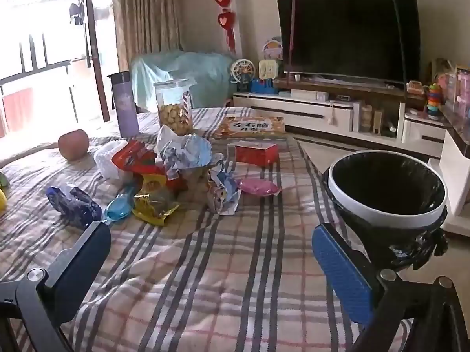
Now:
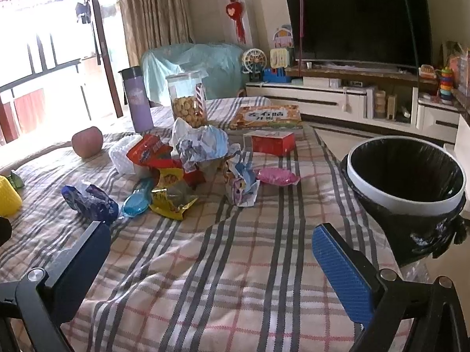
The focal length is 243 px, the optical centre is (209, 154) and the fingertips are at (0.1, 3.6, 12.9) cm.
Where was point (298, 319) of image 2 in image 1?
[275, 325]
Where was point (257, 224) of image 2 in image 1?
[237, 233]
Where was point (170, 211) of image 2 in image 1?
[152, 216]
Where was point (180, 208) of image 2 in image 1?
[162, 214]
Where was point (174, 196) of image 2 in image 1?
[157, 202]
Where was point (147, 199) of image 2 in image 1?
[129, 204]
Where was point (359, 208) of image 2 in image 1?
[338, 220]
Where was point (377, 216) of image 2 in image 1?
[356, 228]
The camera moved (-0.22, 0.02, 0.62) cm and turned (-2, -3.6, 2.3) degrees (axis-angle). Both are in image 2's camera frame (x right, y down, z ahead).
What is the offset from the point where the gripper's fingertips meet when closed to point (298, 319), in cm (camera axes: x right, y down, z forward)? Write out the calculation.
Match in image 1: (275, 325)
Lens distortion: too large to triangulate
Depth by eye ≈ 15.5 cm
Right of the camera ≈ 7.3 cm
Down from the camera ≈ 13.6 cm
Offset = (right, down, depth) - fingertips = (7.3, 13.6, 15.5) - (0.1, 3.6, 12.9) = (7.2, 10.0, 2.6) cm
Is that point where the fingertips would close? no
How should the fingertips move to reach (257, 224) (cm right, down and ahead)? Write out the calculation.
Match in image 1: (237, 233)
Lens distortion: small
Without the rotation = (237, 233) rotated by (2, 3.6, -2.3) degrees = (255, 223)
Parallax in x = 255 - 257 = -2 px, too small to triangulate
Depth by eye ≈ 26.2 cm
Right of the camera ≈ 5.5 cm
Down from the camera ≈ 8.0 cm
Offset = (right, down, depth) - fingertips = (5.5, 8.0, 26.2) - (0.1, 3.6, 12.9) = (5.4, 4.4, 13.3) cm
Is that point where the fingertips would close? no
